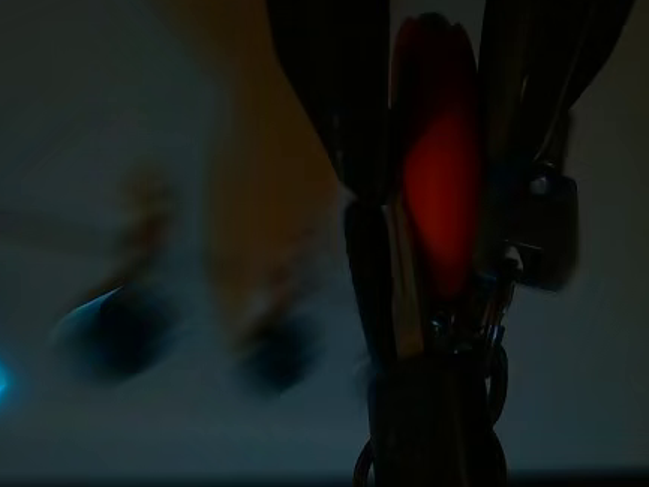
I'd like to know the distance between the red tag located at x=439, y=194 and pixel x=477, y=316. Roughly is fine. Reply in plain English.
The straight-line distance between the red tag located at x=439, y=194 and pixel x=477, y=316 is 19 mm.
Distance from pixel x=466, y=213 to pixel x=423, y=471? Roughly is fine. Reply in plain English.
The segment joining pixel x=423, y=471 and pixel x=466, y=213 has a length of 35 mm.
Quick one: depth of the red tag located at x=439, y=194? Roughly is fine. Reply in plain English.
The distance from the camera to the red tag located at x=439, y=194 comes out to 81 mm.
How far is pixel x=568, y=93 from pixel x=474, y=331? Roughly is fine. Reply in plain English.
Going straight from pixel x=568, y=93 to pixel x=474, y=331 covers 36 mm.
What distance separates pixel x=501, y=59 from the camera? Roughly is fine. Reply in plain English.
In this image, the depth of pixel x=501, y=59 is roughly 73 mm.
